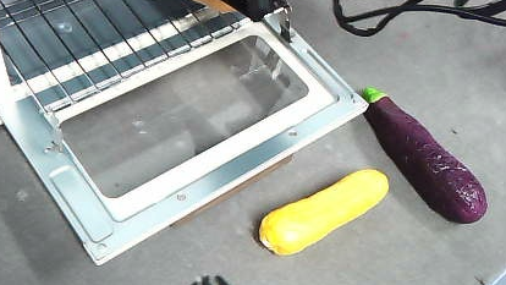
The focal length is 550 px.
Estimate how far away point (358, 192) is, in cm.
47.5
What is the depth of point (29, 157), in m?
0.44
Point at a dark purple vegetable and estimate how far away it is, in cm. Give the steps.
Pixel: (440, 179)
Opposite edges: (403, 173), (435, 141)
Apparent size = √((435 − 403)² + (173 − 141)²) = 45 px
True size ≈ 4.0 cm
Depth = focal length × true size / apparent size = 550 × 4.0 / 45 = 48.9 cm
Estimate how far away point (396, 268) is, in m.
0.48
